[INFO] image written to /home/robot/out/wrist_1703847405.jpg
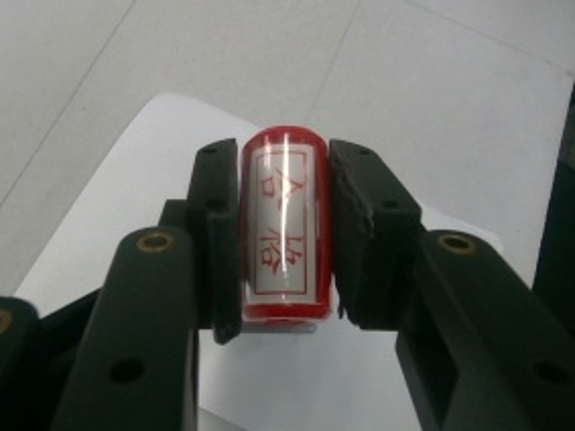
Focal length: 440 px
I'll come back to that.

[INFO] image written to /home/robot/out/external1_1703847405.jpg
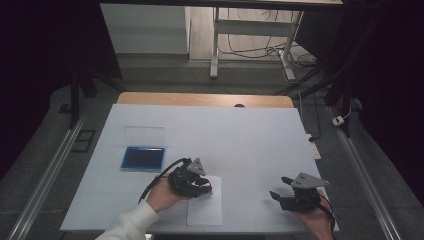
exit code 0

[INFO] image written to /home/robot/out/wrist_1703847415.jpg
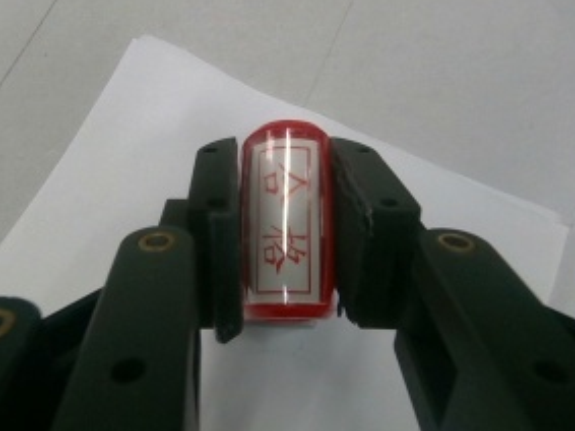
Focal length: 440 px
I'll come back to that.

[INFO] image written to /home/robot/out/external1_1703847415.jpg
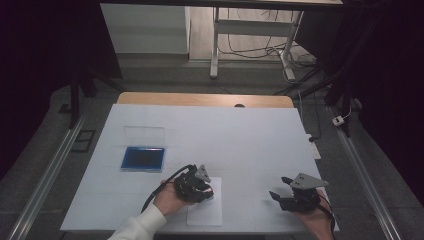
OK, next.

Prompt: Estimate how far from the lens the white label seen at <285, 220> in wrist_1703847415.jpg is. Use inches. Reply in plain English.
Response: Estimated at 4.0 in.

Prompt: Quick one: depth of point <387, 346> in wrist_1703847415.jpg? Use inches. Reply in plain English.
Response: The depth is 5.1 in.

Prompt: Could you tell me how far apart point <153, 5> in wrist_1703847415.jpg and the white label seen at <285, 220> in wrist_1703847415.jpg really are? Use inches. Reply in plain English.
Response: Around 3.8 in.

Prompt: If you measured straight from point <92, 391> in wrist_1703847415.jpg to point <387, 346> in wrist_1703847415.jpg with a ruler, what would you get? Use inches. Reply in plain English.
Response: Close to 3.8 in.

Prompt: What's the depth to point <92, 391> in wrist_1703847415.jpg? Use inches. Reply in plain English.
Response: About 1.9 in from the camera.

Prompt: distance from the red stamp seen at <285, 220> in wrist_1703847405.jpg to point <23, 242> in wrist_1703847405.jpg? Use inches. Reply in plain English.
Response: Straight line: 4.3 in.

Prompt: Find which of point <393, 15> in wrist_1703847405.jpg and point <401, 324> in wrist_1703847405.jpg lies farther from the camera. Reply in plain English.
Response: Point <393, 15> in wrist_1703847405.jpg is more distant.

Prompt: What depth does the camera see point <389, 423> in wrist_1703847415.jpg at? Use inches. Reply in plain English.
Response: Roughly 4.9 in from the viewpoint.

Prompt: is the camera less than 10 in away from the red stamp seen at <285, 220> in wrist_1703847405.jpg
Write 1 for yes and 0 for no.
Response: 1

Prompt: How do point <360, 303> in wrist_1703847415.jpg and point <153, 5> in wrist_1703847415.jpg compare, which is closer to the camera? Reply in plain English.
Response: It's point <360, 303> in wrist_1703847415.jpg.

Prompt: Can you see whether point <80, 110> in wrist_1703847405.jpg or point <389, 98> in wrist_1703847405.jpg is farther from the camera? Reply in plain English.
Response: Point <389, 98> in wrist_1703847405.jpg sits farther back.

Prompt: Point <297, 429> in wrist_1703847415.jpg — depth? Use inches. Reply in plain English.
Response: Approximately 4.7 in.

